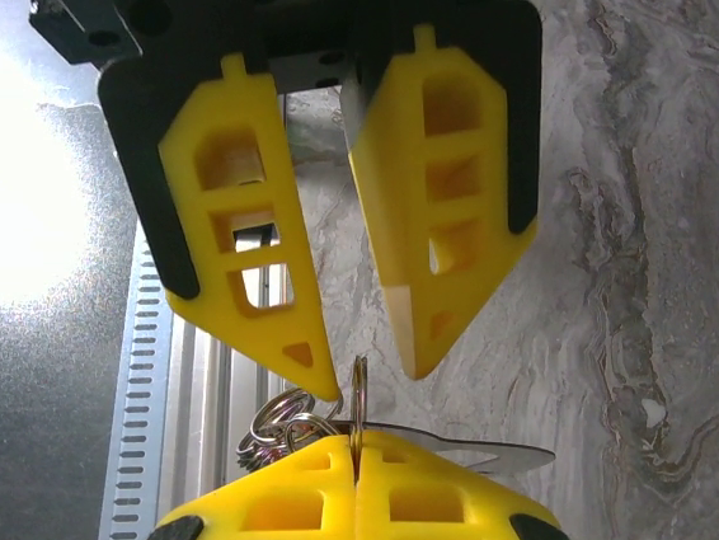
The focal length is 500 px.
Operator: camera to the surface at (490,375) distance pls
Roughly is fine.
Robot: 16 in
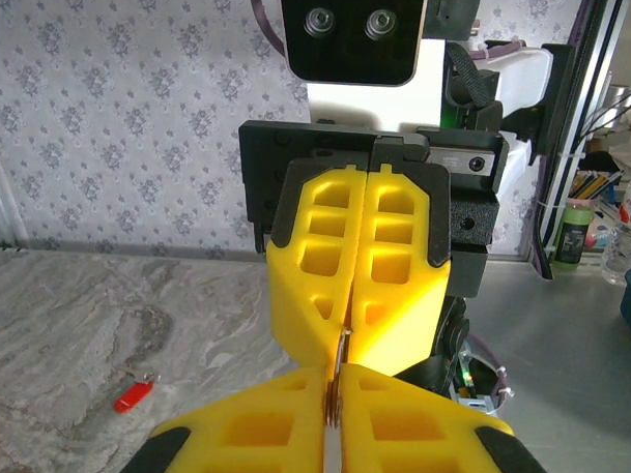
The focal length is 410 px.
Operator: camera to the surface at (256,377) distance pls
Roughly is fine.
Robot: 20 in
